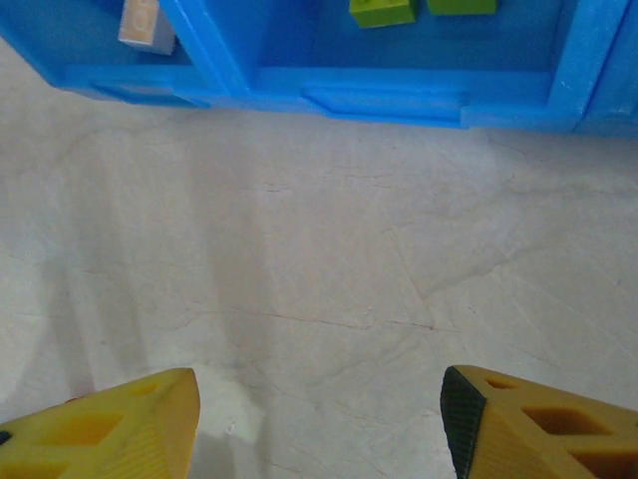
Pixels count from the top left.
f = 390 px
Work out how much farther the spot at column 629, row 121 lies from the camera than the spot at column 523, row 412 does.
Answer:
Around 6.1 centimetres deeper.
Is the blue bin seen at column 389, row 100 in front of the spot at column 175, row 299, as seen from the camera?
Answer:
Yep.
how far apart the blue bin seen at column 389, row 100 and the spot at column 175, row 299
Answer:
Approximately 21.0 centimetres.
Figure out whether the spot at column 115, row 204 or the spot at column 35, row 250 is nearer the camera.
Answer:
The spot at column 115, row 204 is closer to the camera.
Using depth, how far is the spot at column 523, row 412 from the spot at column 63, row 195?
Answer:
That's roughly 38.7 centimetres.
